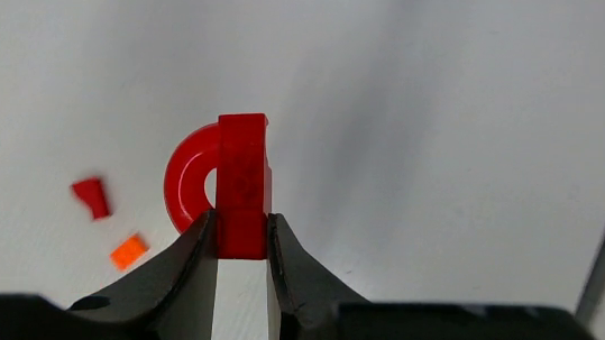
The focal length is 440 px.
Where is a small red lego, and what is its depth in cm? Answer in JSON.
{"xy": [91, 195], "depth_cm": 32.7}
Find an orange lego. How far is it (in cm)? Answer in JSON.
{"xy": [128, 251], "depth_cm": 33.0}
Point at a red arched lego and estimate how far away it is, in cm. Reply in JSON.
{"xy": [241, 186], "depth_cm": 13.8}
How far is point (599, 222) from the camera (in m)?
0.338
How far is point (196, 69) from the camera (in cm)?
34.7
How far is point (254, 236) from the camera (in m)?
0.118
